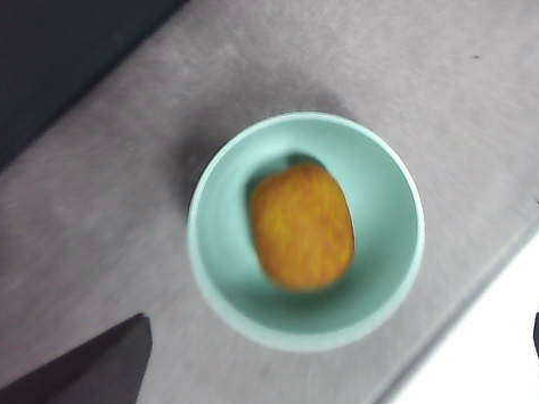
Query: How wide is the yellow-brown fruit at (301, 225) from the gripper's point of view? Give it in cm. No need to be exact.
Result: roughly 5 centimeters
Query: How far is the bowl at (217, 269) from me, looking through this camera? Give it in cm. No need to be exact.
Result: roughly 27 centimeters
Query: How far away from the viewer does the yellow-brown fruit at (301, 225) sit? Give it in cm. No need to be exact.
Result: roughly 27 centimeters
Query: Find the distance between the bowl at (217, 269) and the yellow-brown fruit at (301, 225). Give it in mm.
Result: roughly 49 millimeters
